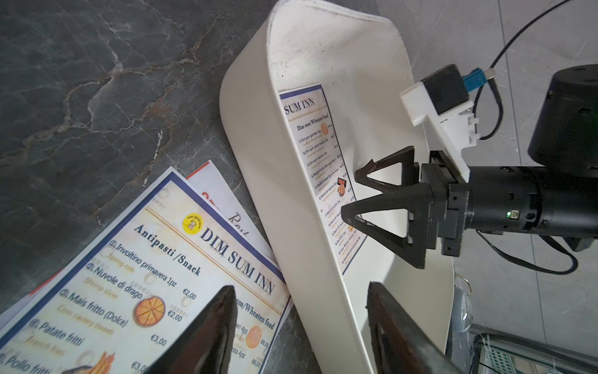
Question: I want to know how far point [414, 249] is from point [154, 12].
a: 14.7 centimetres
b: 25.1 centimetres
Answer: b: 25.1 centimetres

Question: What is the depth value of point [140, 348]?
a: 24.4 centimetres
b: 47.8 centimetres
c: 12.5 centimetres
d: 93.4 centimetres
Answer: c: 12.5 centimetres

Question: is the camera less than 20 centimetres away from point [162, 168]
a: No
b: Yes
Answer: b: Yes

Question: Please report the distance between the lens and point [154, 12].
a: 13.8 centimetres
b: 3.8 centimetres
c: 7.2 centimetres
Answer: a: 13.8 centimetres

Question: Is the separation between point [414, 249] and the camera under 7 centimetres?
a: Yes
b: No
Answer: b: No

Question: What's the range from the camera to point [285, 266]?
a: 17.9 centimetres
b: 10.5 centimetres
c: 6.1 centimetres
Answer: a: 17.9 centimetres

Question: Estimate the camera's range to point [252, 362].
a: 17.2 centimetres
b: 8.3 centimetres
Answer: a: 17.2 centimetres

